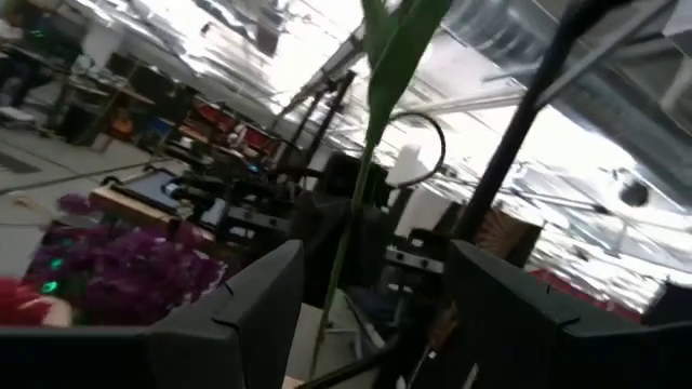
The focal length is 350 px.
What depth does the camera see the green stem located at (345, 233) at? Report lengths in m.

Approx. 0.199 meters.

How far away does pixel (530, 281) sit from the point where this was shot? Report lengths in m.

Approx. 0.076 meters.

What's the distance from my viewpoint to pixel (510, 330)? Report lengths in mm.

Approx. 73 millimeters.

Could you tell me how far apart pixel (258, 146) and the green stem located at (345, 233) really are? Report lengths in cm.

Approx. 487.9 centimeters.

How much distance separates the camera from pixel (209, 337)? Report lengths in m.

Approx. 0.050 meters.

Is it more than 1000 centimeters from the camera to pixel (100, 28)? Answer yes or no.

No.

